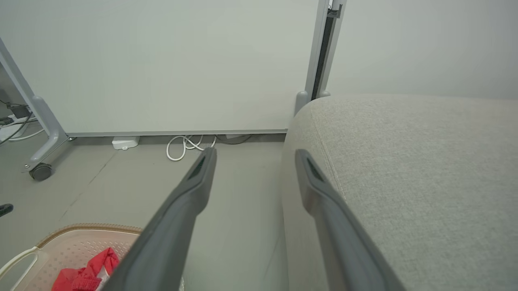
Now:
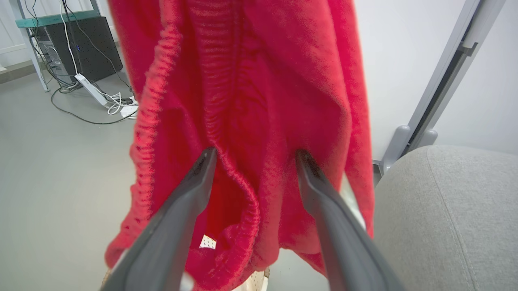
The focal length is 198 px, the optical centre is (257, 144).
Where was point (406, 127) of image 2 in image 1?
[304, 92]
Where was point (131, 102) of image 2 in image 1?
[11, 121]
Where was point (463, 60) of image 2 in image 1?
[334, 22]
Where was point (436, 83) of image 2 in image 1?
[318, 46]
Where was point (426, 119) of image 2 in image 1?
[319, 82]
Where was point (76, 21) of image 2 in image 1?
out of view
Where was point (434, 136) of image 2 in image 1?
[328, 95]
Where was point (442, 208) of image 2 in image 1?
[319, 147]
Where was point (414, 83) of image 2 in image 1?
[300, 49]
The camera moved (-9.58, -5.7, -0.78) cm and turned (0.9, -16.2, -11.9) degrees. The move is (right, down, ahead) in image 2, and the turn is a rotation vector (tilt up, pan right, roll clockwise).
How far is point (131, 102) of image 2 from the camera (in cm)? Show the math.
Match in image 1: (11, 121)
Lens distortion: too large to triangulate
Estimated depth ≈ 122.0 cm
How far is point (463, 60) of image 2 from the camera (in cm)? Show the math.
Match in image 1: (334, 22)
Lens distortion: too large to triangulate
Estimated depth ≈ 47.1 cm
